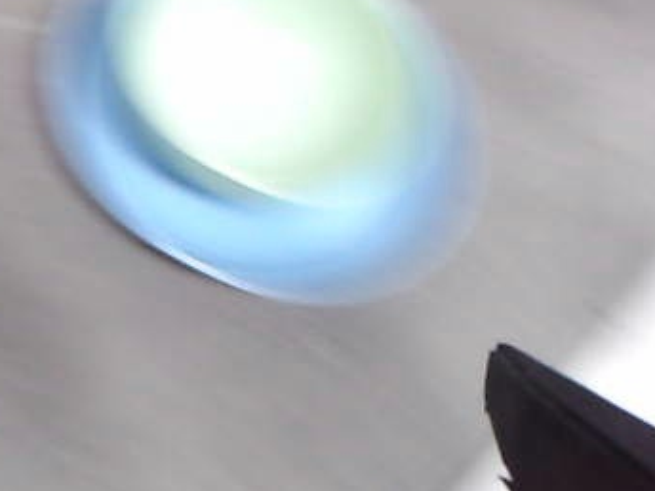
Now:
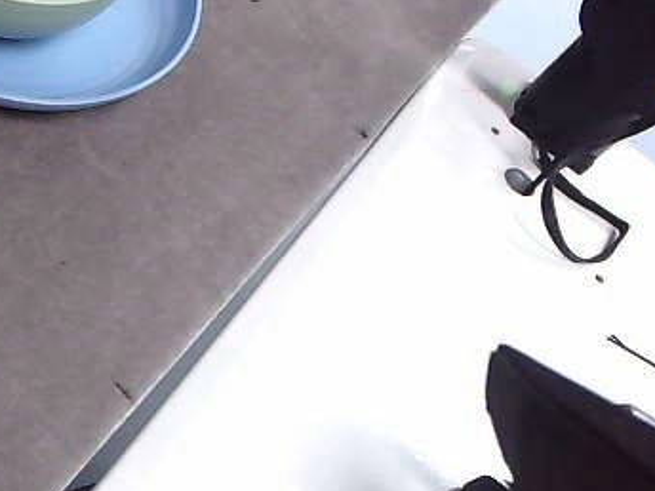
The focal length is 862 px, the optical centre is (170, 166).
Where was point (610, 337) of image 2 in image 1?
out of view
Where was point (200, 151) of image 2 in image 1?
[438, 345]
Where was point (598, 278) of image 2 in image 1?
out of view
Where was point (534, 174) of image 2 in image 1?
out of view
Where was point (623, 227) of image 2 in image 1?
out of view
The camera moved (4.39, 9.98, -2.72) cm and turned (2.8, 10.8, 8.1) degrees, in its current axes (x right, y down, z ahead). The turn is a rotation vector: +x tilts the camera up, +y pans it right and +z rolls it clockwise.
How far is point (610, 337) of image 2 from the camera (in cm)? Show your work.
In image 1: out of view, so can't triangulate
Estimated depth ≈ 48.4 cm
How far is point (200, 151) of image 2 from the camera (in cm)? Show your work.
In image 1: (438, 345)
Lens distortion: small
With the camera's turn undone = (438, 345) rotated by (-2.8, -10.8, -8.1) degrees = (294, 354)
Shift in y = 354 − 151 = 203 px
Pixels from centre = 354 − 166 = 188 px
Depth = (focal length × move down − pixels from centre × move ahead) / shift = (862 × 9.98 − 188 × (-2.72)) / 203 = (8602.76 − (-511.36)) / 203 = 9114.12 / 203 = 44.9 cm
